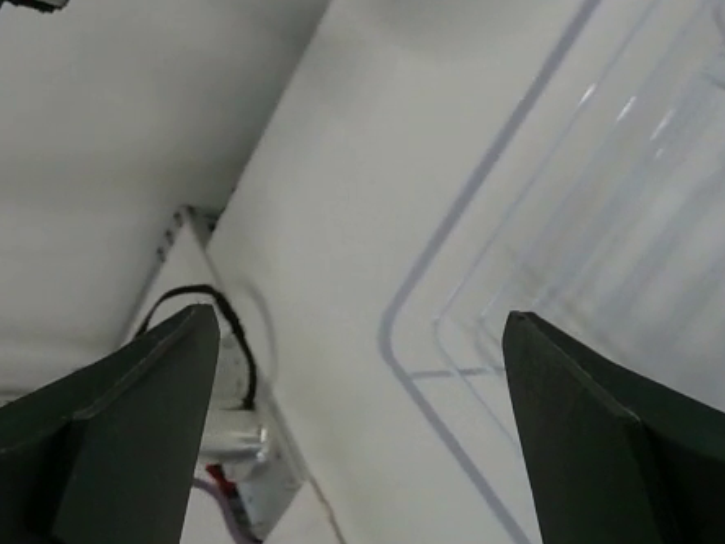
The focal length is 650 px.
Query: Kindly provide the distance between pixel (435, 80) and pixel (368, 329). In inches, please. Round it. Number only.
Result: 8
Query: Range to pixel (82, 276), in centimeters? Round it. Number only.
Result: 87
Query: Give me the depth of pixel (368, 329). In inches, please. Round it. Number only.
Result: 21
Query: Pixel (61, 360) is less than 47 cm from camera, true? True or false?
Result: False
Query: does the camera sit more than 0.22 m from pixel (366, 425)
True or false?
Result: True
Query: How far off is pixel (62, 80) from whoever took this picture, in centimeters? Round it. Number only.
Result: 70
